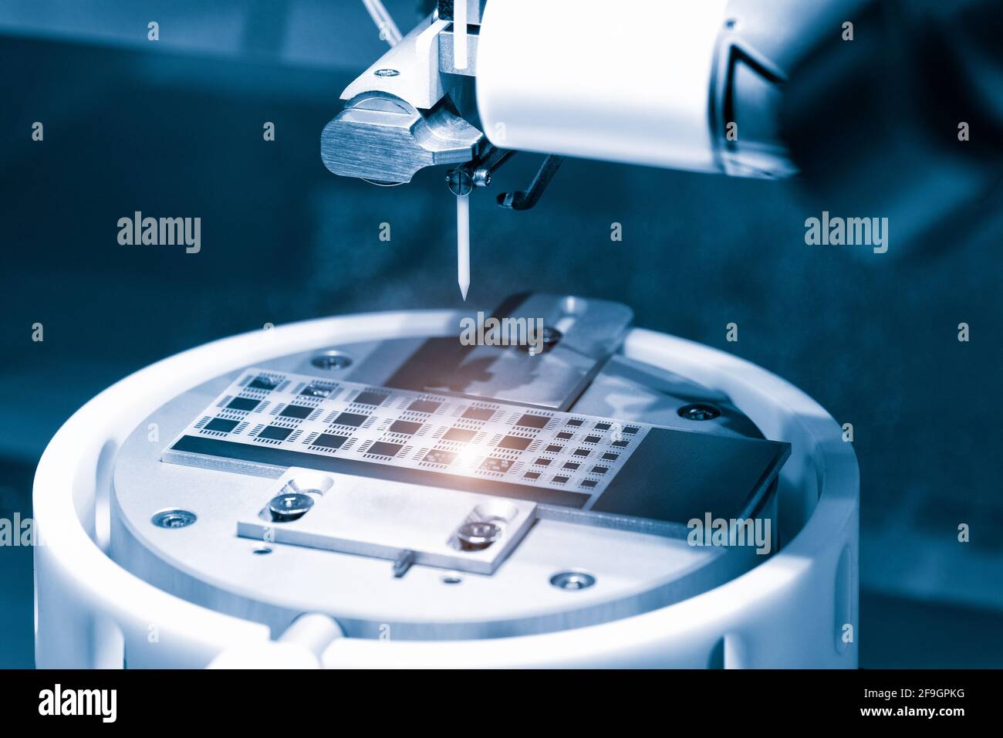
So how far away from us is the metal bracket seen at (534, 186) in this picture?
approx. 52.1 cm

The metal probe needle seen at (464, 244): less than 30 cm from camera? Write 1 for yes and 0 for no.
0

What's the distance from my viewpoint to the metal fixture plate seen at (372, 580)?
approx. 49.4 cm

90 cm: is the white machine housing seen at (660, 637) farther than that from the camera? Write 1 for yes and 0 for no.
0

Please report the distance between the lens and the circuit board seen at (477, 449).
approx. 54.1 cm

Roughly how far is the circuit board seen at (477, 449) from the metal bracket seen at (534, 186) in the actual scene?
approx. 6.5 cm

